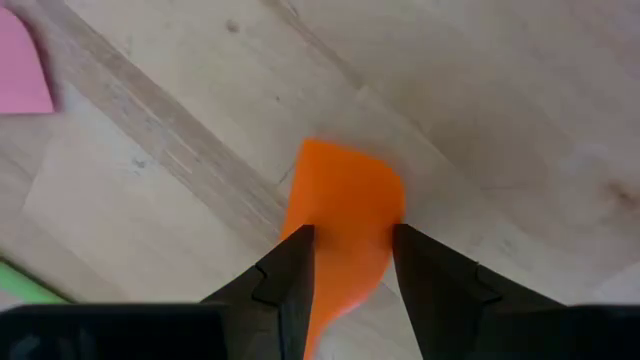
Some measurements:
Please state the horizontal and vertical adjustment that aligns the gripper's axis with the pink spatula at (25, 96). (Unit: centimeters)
Left 12.0 cm, then up 4.3 cm.
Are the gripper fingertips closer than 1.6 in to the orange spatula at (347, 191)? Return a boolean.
True
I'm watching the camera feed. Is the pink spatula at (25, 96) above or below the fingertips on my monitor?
Above.
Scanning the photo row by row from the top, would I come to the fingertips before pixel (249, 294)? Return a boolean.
True.
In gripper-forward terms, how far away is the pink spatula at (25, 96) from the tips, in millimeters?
Roughly 26 mm.
